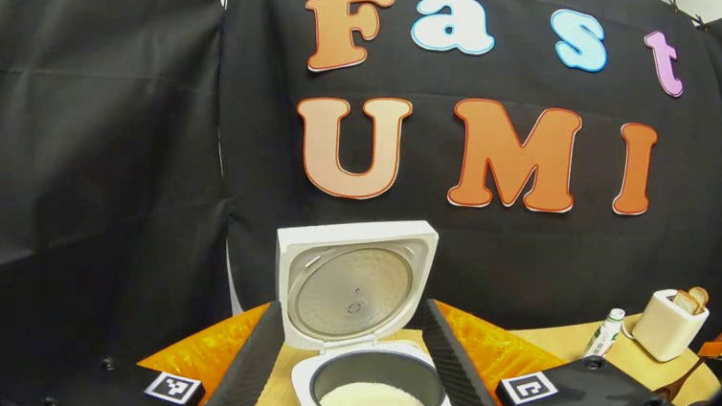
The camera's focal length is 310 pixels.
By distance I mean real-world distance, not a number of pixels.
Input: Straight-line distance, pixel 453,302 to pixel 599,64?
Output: 902 millimetres
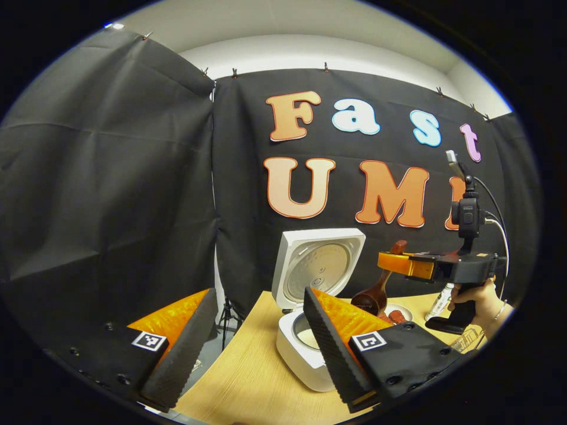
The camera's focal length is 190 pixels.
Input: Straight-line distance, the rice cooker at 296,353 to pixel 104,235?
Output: 601 millimetres
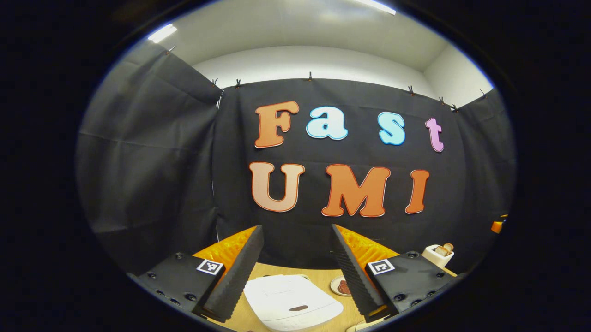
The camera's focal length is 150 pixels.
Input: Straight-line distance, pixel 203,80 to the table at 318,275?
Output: 1550 millimetres
